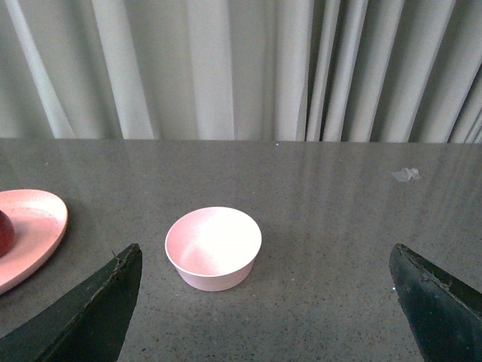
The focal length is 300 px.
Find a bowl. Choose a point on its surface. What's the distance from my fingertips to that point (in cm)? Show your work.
Where the fingertips would meet: at (264, 252), depth ≈ 10.0 cm
Bowl: at (213, 247), depth ≈ 41.9 cm
Ahead = object depth − fingertip depth = 41.9 − 10.0 = 31.9 cm
Right of the fingertips ≈ -4.7 cm
Down from the fingertips ≈ 6.6 cm
Straight-line distance = √(ahead² + right² + down²) = √(31.9² + (-4.7)² + 6.6²) = 32.9 cm
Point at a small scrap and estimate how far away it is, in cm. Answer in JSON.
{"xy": [405, 174], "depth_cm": 58.0}
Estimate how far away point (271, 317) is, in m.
0.332
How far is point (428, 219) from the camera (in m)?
0.470
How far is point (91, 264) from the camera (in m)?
0.391
